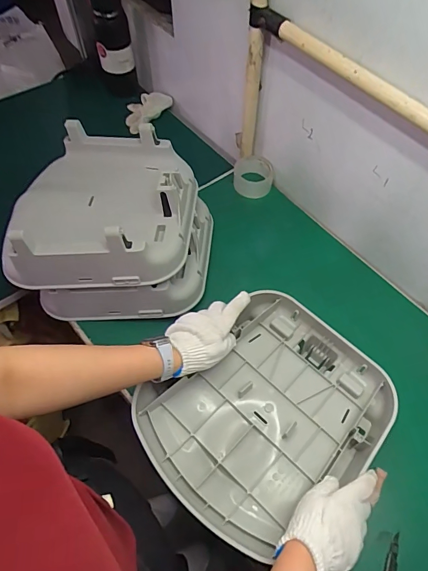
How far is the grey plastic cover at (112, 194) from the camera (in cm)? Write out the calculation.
Edges: (11, 213), (196, 211)
True size ≈ 31.7 cm
Apparent size = √((196 − 11)² + (213 − 211)²) = 185 px
Focal length ≈ 400 px
Depth = focal length × true size ÷ apparent size = 400 × 31.7 ÷ 185 = 68.5 cm
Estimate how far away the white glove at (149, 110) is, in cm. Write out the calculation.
Edges: (128, 130), (171, 96)
True size ≈ 14.3 cm
Apparent size = √((171 − 128)² + (130 − 96)²) = 55 px
Depth = focal length × true size ÷ apparent size = 400 × 14.3 ÷ 55 = 104.0 cm
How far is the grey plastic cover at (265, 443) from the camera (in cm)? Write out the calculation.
Edges: (181, 503), (348, 341)
True size ≈ 35.5 cm
Apparent size = √((348 − 181)² + (503 − 341)²) = 233 px
Depth = focal length × true size ÷ apparent size = 400 × 35.5 ÷ 233 = 60.9 cm
